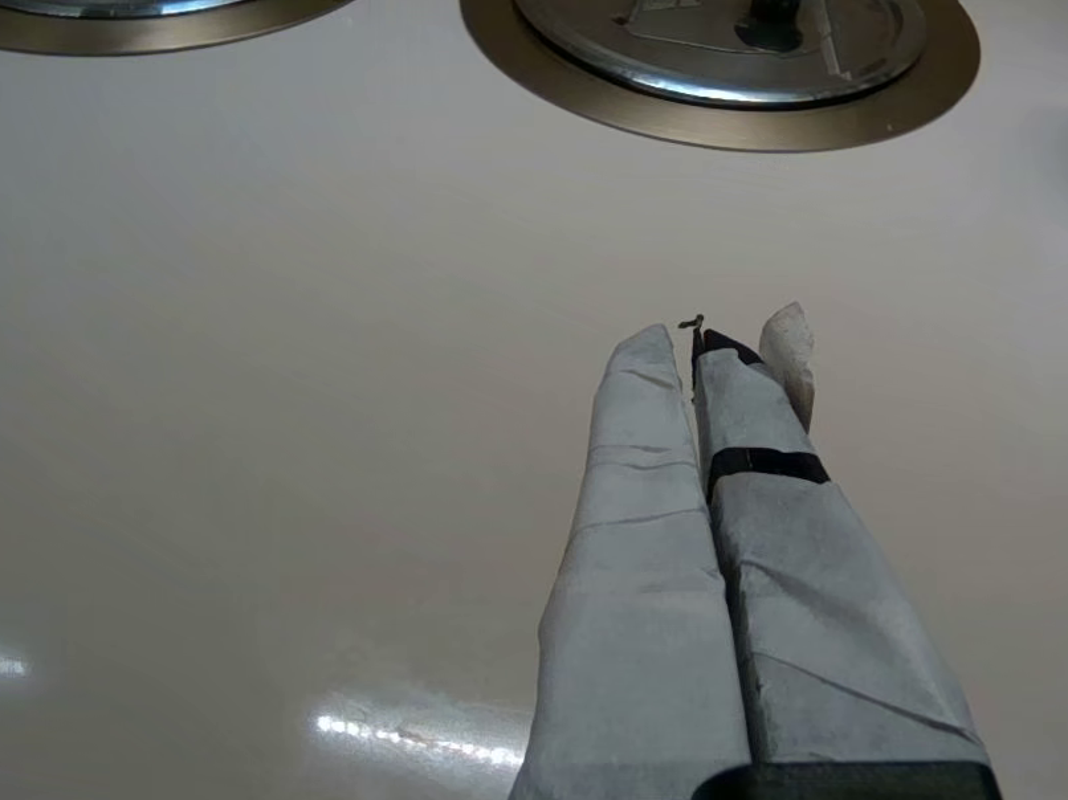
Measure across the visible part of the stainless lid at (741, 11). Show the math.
Actual size ≈ 21.6 cm
Opposite edges: (520, 11), (920, 11)
Size in pixels = 920 − 520 = 400 px
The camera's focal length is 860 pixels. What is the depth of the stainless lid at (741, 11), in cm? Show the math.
Depth = focal length × actual size / size in pixels = 860 × 21.6 / 400 = 46.4 cm
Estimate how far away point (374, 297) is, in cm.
31.3
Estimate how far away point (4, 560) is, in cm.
23.9
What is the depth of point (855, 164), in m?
0.39
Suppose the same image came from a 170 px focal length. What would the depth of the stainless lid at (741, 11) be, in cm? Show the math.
Depth = focal length × actual size / size in pixels = 170 × 21.6 / 400 = 9.2 cm
